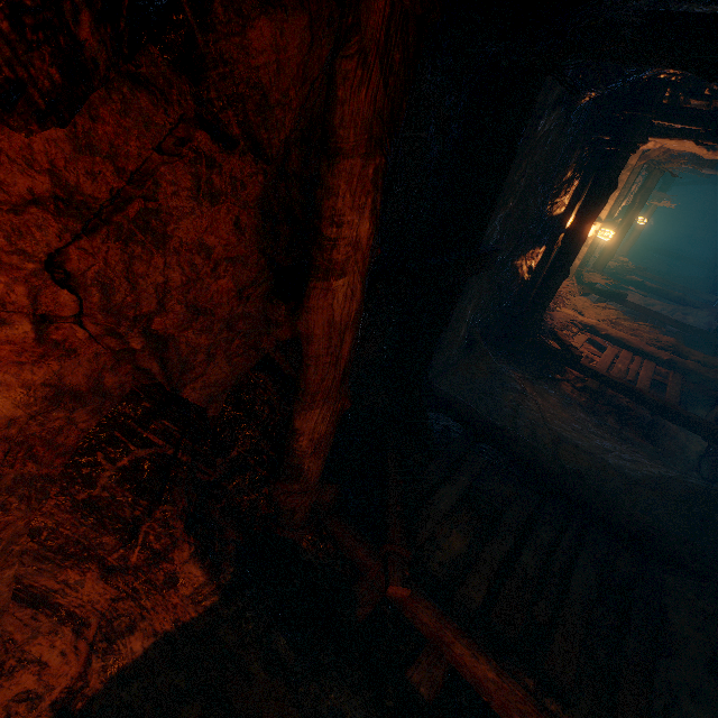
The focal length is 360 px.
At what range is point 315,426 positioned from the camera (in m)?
2.52

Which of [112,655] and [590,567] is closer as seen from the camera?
[112,655]

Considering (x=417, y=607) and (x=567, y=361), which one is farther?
(x=567, y=361)

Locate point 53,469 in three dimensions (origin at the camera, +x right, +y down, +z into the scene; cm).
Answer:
(-185, 67, 217)

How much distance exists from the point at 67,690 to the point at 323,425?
95.3 inches

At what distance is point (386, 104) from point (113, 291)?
1626 mm

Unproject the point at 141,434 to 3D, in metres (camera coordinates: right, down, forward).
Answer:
(-1.43, 0.50, 2.36)

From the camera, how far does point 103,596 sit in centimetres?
254

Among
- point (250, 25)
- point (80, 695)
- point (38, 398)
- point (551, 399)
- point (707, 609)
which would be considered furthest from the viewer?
point (551, 399)

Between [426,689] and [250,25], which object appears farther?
[426,689]

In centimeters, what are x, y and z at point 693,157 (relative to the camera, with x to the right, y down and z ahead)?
(843, -507, 904)

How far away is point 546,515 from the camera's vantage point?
13.8 ft

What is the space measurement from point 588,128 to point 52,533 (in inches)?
333

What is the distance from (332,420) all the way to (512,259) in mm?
5759

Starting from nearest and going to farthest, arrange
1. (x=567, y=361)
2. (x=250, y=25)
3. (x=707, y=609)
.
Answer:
1. (x=250, y=25)
2. (x=707, y=609)
3. (x=567, y=361)

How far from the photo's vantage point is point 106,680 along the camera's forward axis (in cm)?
245

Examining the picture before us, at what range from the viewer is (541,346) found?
25.0ft

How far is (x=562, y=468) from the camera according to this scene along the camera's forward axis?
449 cm

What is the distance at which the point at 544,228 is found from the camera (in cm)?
709

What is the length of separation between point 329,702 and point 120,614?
164cm

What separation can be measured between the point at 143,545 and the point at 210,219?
2251 mm

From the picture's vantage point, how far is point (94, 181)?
62.2 inches

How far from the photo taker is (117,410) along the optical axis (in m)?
2.26
